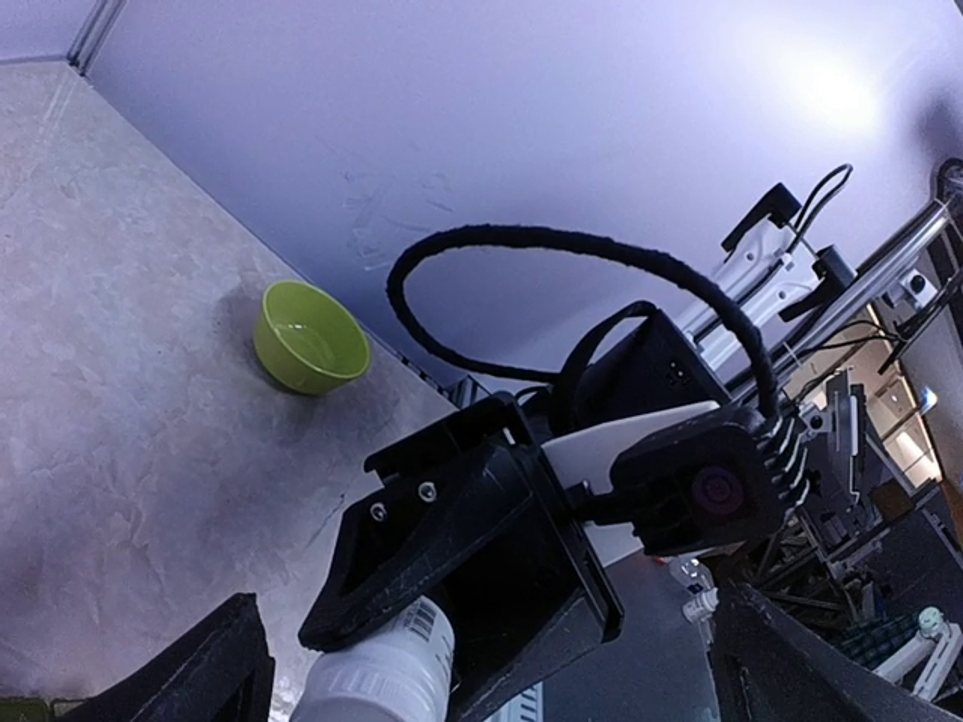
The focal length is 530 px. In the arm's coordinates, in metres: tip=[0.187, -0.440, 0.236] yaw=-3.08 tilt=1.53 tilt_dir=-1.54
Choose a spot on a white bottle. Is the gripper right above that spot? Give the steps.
White bottle: at (393, 677)
Going straight down, the gripper lands at: (421, 662)
Error right in the image ≈ -0.007 m
Error up in the image ≈ -0.007 m
Image right, in the arm's axes = (cos(yaw), sin(yaw)) = (cos(-3.08), sin(-3.08)) = (-0.998, -0.062)
Image up, in the arm's axes = (-sin(yaw), cos(yaw)) = (0.062, -0.998)
Move = error right × image right + error up × image up = -0.007 × (-0.998, -0.062) + (-0.007) × (0.062, -0.998) = (0.007, 0.007) m
New position = tip + move = (0.187, -0.440) + (0.007, 0.007) = (0.194, -0.433) m
Length of the move = √(0.007² + 0.007²) = 0.010 m
Lined up (within 0.02 m)? 0.010 < 0.02, so yes
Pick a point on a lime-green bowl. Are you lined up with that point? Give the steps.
Lime-green bowl: at (312, 337)
Going straight down, the gripper lands at: (421, 662)
Error right in the image ≈ -0.036 m
Error up in the image ≈ 0.381 m
Image right, in the arm's axes = (cos(yaw), sin(yaw)) = (cos(-3.08), sin(-3.08)) = (-0.998, -0.062)
Image up, in the arm's axes = (-sin(yaw), cos(yaw)) = (0.062, -0.998)
Move = error right × image right + error up × image up = -0.036 × (-0.998, -0.062) + 0.381 × (0.062, -0.998) = (0.060, -0.378) m
New position = tip + move = (0.187, -0.440) + (0.060, -0.378) = (0.247, -0.818) m
Length of the move = √(0.060² + (-0.378)²) = 0.383 m
Lined up (within 0.02 m)? 0.383 ≥ 0.02, so no
